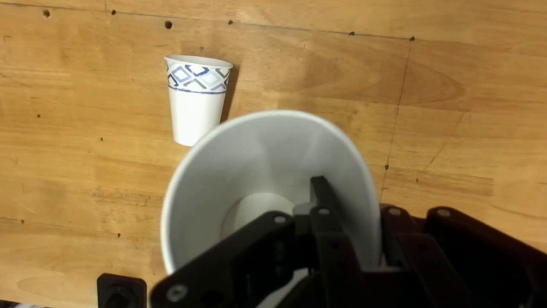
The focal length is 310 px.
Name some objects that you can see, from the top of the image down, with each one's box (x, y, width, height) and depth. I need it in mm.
1. white paper cup: [165, 55, 68, 91], 336 mm
2. black plastic part: [97, 273, 50, 35], 484 mm

